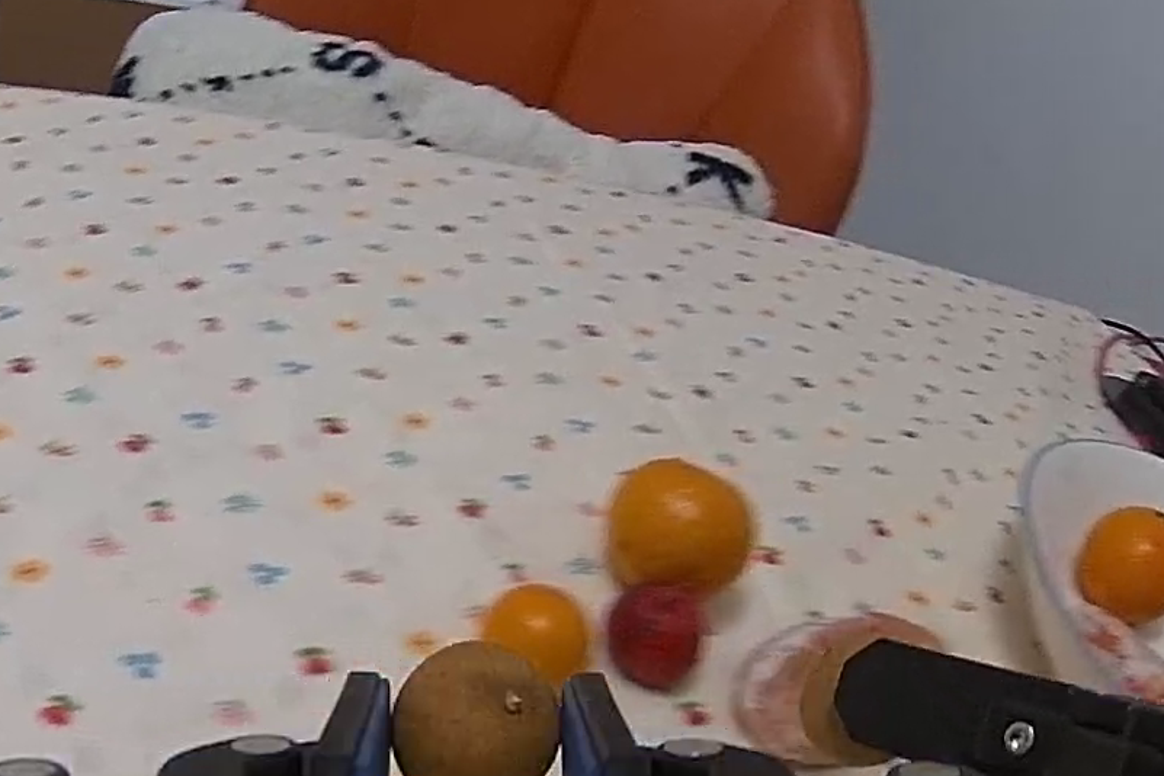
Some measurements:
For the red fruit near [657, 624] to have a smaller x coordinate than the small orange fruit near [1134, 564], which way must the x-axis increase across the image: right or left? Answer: right
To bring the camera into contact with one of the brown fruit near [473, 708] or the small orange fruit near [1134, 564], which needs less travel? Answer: the brown fruit
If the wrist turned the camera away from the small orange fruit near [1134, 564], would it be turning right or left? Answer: left
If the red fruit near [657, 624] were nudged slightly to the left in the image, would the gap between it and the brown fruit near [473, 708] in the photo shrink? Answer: yes
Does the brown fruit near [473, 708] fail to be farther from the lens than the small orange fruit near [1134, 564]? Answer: yes
